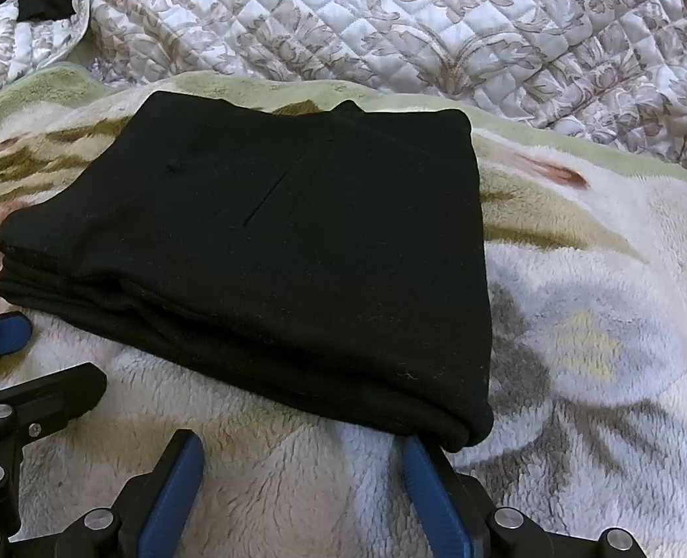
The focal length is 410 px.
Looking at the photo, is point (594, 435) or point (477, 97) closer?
point (594, 435)

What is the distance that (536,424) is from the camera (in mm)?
122

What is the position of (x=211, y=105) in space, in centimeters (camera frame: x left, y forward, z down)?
(8.0, 23.4, -11.4)

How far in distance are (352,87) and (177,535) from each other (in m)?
0.367

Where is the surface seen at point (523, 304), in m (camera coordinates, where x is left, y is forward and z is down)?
(-0.078, 0.163, 0.009)

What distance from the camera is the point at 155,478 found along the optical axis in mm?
79

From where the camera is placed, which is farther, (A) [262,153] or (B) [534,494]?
(A) [262,153]

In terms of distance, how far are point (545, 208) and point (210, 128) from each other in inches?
7.62

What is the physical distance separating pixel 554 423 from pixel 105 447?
6.07 inches

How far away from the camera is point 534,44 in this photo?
0.307 metres

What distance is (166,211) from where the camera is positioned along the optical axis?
6.24 inches

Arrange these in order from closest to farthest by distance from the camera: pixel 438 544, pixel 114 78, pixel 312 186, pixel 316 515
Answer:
pixel 438 544 < pixel 316 515 < pixel 312 186 < pixel 114 78

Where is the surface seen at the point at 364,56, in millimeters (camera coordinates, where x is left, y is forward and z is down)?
(-26, 367, -227)

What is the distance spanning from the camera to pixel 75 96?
383 millimetres

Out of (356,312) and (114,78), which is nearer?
(356,312)

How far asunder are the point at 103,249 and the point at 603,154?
0.377 m

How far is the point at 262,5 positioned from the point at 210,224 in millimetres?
351

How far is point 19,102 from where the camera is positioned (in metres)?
0.326

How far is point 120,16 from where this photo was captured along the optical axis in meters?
0.382

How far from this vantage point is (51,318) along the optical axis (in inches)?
5.81

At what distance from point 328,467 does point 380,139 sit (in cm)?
16.2

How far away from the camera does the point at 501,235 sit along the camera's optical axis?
0.193 m

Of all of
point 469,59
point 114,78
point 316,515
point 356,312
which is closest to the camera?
point 316,515
